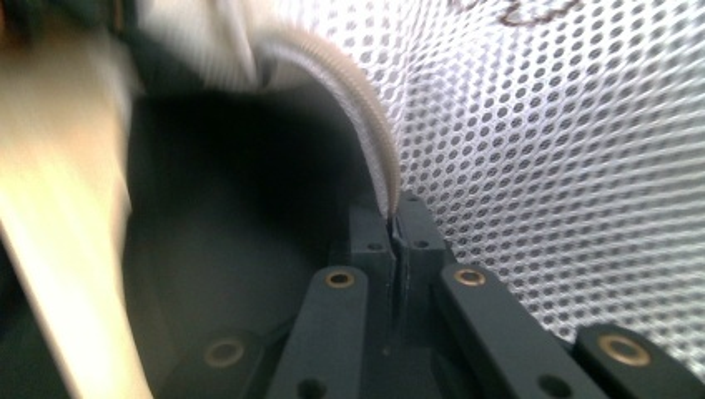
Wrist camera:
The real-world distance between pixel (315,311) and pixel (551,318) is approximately 11 cm.
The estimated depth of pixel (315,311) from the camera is 6 cm.
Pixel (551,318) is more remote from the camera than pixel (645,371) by 8 cm.
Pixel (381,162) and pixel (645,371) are 7 cm apart.
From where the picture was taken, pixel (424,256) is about 8 cm away.
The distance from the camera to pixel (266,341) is 6 cm.
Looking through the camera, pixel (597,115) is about 12 cm away.
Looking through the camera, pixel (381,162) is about 10 cm away.
